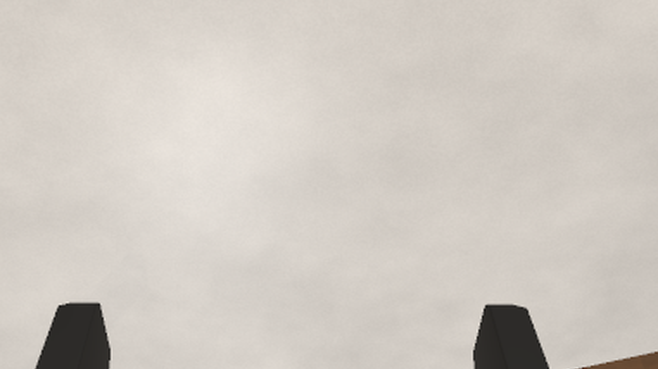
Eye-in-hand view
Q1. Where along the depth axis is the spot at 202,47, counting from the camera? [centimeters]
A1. 20.7 cm

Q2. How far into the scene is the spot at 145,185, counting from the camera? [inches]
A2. 9.4 in

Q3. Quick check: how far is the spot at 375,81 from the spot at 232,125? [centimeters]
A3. 4.5 cm

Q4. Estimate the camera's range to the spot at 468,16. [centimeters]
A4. 20.8 cm

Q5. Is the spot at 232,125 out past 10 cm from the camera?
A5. Yes

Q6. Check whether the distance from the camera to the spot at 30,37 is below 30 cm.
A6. Yes

